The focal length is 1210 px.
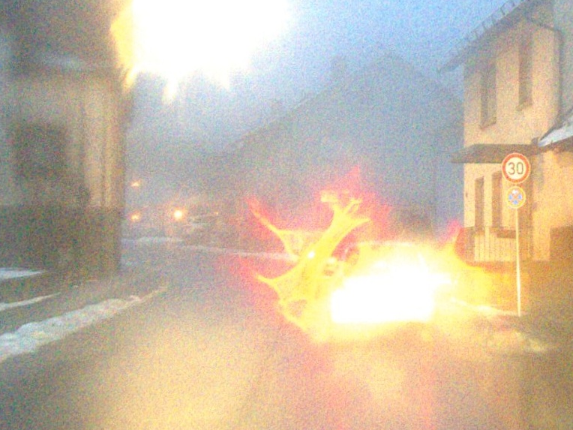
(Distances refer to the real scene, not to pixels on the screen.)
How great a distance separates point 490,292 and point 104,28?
15.8 metres

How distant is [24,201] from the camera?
34.6 metres

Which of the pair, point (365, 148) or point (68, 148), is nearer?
point (68, 148)

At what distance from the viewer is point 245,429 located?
989cm

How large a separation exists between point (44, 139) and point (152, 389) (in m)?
23.6

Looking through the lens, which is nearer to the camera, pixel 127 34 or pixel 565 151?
pixel 565 151

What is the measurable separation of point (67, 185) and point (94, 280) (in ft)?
8.57

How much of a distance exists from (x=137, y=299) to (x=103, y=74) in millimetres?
9328

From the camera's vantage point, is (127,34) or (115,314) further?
(127,34)

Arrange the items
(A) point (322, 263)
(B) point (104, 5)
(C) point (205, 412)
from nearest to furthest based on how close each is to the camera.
(C) point (205, 412), (A) point (322, 263), (B) point (104, 5)

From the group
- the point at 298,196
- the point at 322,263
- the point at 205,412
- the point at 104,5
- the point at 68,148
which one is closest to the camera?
the point at 205,412

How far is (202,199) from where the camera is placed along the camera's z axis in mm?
74440

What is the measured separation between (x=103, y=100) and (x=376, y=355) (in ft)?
64.5

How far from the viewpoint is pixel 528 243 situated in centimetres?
2671

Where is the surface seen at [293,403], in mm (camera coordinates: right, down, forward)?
(73, 1674, 11332)

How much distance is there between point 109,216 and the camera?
114 ft

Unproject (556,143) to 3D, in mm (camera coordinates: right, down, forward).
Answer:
(5449, -1383, 24119)

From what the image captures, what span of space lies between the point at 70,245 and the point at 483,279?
11026mm

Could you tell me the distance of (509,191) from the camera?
960 inches

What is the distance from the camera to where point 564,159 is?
2374cm

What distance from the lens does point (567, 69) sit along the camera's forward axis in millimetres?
24304

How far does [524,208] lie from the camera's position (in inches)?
955

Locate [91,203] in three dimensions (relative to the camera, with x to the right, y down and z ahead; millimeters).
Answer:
(-5378, -298, 34578)
